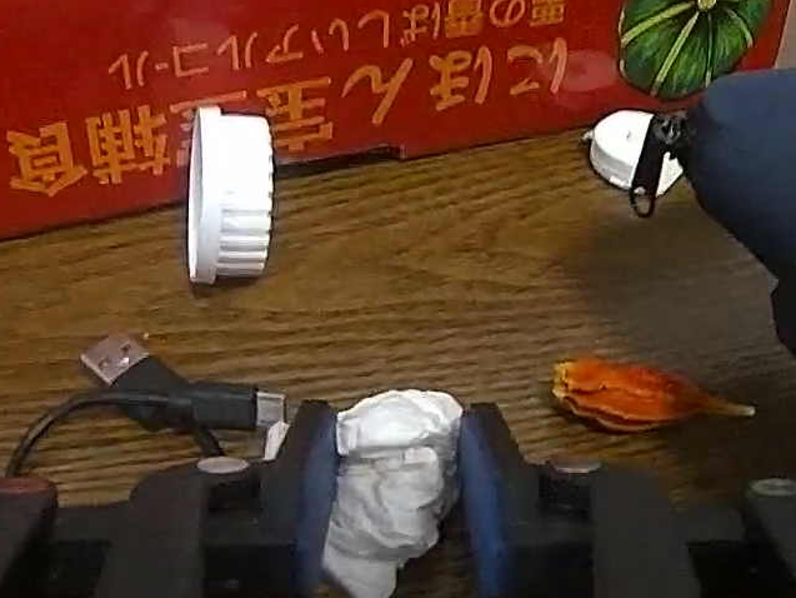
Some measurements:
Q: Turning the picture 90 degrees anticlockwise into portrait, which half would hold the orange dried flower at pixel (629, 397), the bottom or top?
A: top
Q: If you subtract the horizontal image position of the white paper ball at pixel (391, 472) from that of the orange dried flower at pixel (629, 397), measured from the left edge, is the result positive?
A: yes
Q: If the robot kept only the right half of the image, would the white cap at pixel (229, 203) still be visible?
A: no
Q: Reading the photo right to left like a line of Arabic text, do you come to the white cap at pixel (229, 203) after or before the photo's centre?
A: after
